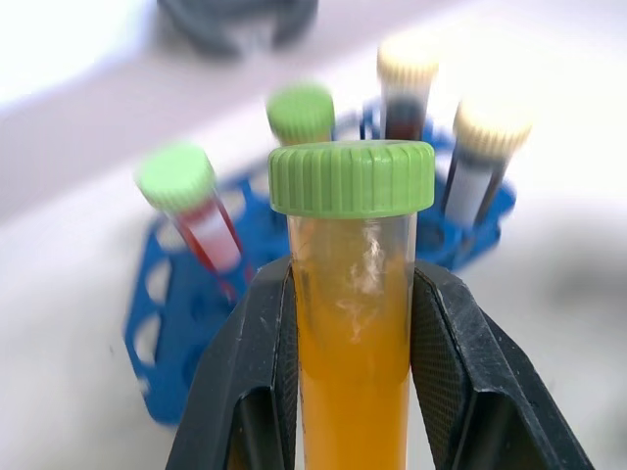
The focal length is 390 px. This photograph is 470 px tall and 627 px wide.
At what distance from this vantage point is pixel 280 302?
77 millimetres

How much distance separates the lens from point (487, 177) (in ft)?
0.657

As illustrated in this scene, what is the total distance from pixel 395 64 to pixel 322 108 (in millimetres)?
60

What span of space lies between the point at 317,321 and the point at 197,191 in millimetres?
113

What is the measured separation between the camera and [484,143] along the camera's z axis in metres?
0.183

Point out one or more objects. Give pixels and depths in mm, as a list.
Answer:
- rack [196, 289]: 220 mm
- green screw cap [353, 181]: 70 mm

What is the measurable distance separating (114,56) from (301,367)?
1.758 ft

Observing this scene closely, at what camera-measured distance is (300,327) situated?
8.9cm

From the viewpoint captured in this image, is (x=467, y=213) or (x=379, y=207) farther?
(x=467, y=213)

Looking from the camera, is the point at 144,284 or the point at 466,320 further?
the point at 144,284

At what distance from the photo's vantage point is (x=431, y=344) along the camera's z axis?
75mm

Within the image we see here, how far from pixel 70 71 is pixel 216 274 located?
1.383 feet

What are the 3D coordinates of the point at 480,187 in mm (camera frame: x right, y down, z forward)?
(90, -27, 209)

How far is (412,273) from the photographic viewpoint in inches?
3.38

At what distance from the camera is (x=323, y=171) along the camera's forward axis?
0.071 meters

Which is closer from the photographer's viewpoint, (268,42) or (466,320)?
(466,320)

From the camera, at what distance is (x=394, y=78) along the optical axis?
0.218 m

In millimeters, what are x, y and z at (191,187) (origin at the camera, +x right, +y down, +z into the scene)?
(-54, -22, 172)
